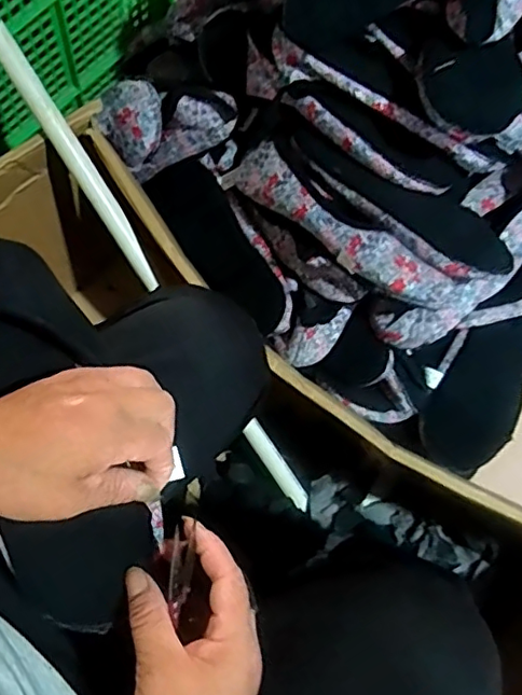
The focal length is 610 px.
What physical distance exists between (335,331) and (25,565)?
42.0cm

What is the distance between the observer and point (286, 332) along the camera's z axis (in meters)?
0.66

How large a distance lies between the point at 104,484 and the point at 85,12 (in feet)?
2.12

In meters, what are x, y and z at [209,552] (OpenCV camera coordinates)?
(-0.032, 0.121, 0.349)

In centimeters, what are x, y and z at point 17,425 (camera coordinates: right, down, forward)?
(-12.8, 4.1, 30.2)

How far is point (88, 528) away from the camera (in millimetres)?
353

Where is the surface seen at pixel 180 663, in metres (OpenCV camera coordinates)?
(-0.043, 0.167, 0.309)

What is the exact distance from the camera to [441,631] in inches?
13.77

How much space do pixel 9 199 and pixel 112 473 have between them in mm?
438

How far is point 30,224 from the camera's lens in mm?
690

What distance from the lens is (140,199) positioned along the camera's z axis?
0.64 meters

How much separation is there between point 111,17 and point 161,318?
54.1cm

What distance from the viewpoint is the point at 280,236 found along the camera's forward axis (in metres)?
0.68

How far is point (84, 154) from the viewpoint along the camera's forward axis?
63.1 centimetres

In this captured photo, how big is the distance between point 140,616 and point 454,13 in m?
0.57

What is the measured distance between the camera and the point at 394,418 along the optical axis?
738 mm

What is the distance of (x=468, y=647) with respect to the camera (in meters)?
0.35

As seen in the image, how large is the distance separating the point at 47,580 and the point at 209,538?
0.330 ft
